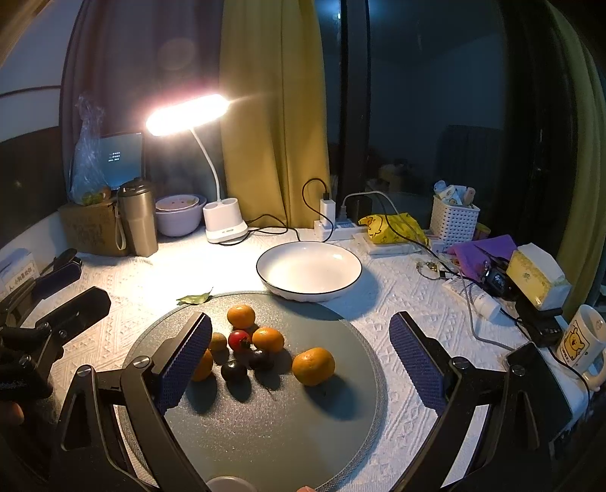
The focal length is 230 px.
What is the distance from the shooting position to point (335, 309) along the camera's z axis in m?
0.327

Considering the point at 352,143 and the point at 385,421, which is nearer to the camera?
the point at 385,421

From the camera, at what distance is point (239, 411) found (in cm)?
18.3

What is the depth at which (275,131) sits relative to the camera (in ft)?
1.545

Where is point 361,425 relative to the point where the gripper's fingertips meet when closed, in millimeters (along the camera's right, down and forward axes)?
(58, 134, 41)

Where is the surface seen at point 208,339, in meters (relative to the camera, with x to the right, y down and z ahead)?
(-0.044, 0.044, 0.101)

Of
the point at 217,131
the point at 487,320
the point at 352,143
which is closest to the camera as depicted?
the point at 487,320

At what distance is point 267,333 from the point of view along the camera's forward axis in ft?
0.814

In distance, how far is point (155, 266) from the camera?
40.8 centimetres

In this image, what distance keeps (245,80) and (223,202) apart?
29.9cm

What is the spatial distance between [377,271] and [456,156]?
0.516 m

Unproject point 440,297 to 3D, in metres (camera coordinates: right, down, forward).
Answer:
(0.235, 0.084, 0.335)

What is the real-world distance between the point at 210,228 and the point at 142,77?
485mm

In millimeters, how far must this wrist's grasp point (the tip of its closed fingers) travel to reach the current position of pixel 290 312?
200

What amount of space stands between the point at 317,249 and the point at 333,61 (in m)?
0.473

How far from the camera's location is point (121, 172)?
0.468 m

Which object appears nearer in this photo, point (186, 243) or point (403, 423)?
point (403, 423)

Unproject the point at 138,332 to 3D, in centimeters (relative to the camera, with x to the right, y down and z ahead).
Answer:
(-23.1, 12.1, 26.0)

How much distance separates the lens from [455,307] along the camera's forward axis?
308 millimetres

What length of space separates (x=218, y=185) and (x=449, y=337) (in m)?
0.552

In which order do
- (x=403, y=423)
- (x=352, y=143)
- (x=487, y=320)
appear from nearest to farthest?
1. (x=403, y=423)
2. (x=487, y=320)
3. (x=352, y=143)

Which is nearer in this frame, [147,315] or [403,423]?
[403,423]

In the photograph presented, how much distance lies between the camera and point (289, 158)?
0.510 m

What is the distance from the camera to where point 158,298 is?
1.078ft

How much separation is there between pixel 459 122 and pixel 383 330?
68.1 cm

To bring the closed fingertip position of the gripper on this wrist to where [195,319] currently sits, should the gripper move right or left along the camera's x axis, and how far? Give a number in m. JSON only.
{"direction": "left", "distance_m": 0.050}

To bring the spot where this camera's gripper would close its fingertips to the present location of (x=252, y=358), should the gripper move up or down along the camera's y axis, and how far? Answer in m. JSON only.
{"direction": "down", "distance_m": 0.082}
